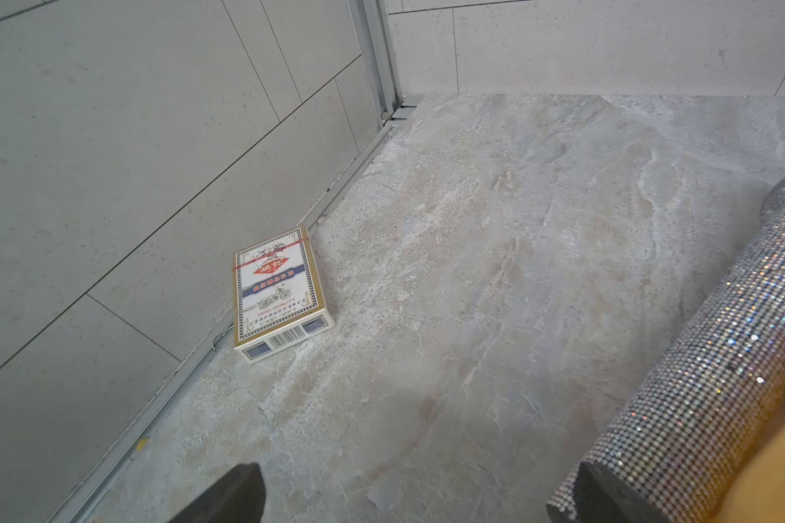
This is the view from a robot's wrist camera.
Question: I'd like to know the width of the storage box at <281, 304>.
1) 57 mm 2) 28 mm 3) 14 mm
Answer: 1) 57 mm

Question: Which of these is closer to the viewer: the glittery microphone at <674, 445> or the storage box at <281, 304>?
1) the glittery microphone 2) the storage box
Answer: 1) the glittery microphone

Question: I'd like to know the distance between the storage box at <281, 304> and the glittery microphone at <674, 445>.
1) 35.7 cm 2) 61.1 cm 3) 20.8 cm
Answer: 3) 20.8 cm

